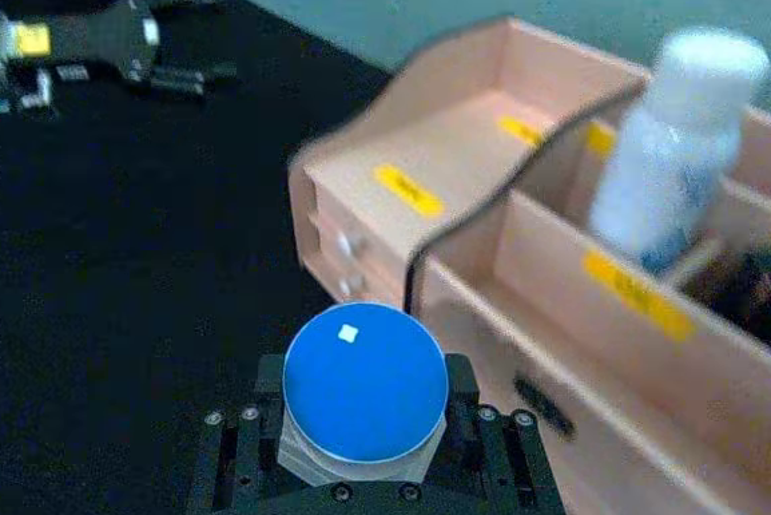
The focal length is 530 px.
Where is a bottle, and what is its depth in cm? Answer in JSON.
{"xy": [680, 134], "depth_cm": 20.2}
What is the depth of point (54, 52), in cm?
34.9
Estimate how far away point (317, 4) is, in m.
0.680
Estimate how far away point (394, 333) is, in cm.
15.7
